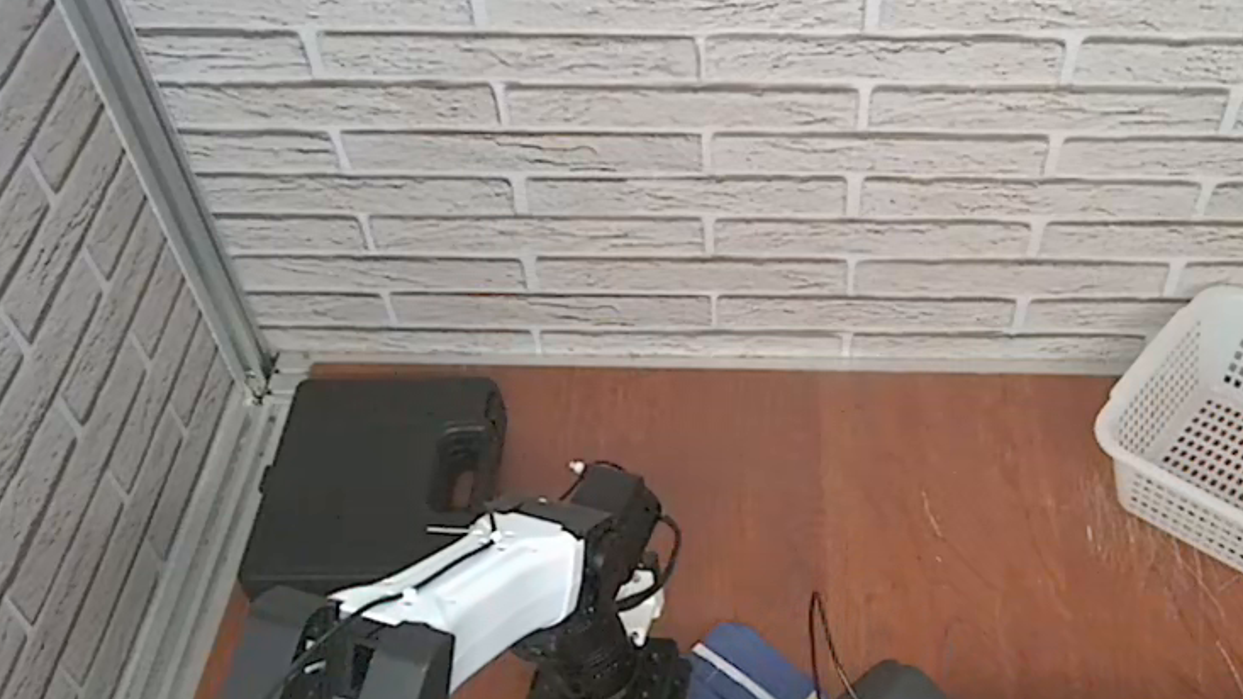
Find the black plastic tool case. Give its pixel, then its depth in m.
(362, 467), 1.071 m
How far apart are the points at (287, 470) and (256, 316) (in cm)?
23.6
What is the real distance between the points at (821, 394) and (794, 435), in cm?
6.3
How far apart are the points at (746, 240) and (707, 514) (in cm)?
26.4
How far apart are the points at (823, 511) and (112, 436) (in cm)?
60.5
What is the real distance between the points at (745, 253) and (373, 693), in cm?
72.7
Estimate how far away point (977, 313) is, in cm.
122.5
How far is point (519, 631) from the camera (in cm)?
67.3
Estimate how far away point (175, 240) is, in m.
1.111
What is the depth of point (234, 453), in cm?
121.7
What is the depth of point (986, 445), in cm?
117.8
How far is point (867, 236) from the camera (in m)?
1.152
